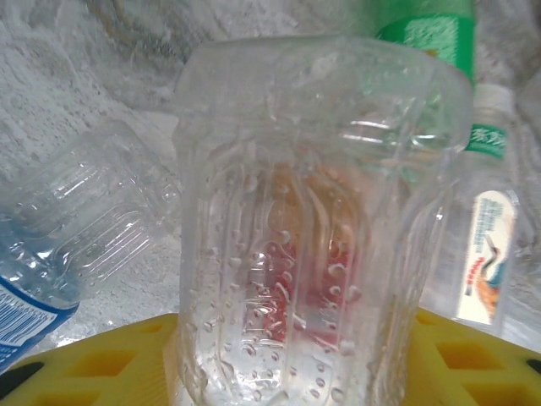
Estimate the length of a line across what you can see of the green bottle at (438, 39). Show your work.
Real span ≈ 5.2 cm
Edges: (379, 38), (473, 40)
Apparent span = √((473 − 379)² + (40 − 38)²) = 94 px
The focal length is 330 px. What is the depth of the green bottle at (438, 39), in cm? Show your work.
Distance from the camera = focal length × real span / apparent span = 330 × 5.2 / 94 = 18.3 cm
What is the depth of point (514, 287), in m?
0.277
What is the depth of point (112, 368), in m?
0.069
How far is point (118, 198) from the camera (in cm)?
19.3
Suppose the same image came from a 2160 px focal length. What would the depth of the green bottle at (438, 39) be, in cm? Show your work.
Distance from the camera = focal length × real span / apparent span = 2160 × 5.2 / 94 = 119.5 cm
